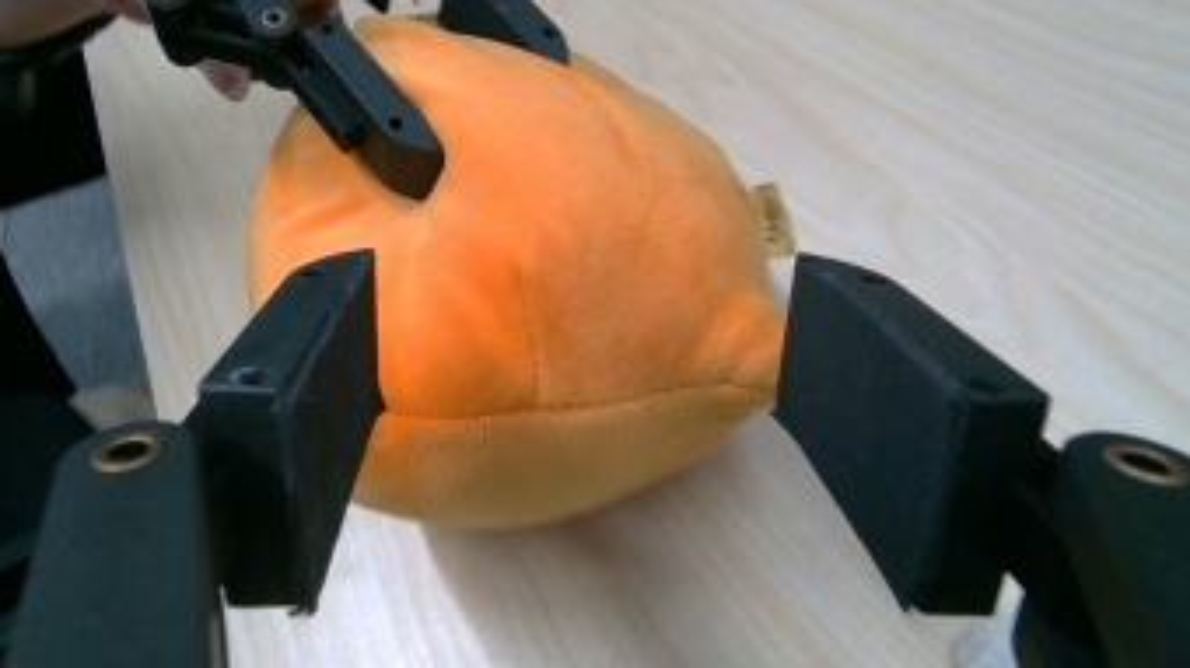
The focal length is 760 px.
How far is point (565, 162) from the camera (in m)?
0.147
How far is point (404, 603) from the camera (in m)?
0.200
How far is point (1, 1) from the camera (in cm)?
26.7
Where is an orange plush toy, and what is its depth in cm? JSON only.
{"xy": [582, 323], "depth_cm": 14.1}
